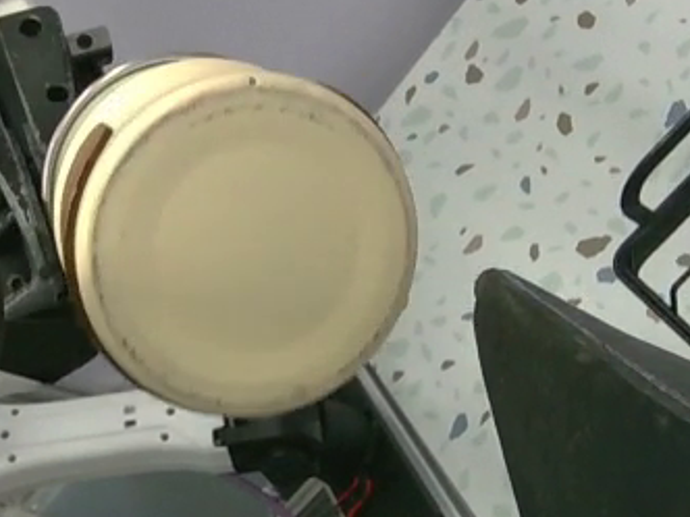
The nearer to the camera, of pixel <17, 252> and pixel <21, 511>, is pixel <17, 252>.
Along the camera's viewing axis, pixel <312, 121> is 14.3 cm out.
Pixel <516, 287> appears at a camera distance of 13.4 cm.
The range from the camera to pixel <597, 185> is 62.3 cm.
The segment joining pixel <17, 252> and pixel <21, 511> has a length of 78.3 cm.
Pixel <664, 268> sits 57.0 cm from the camera.
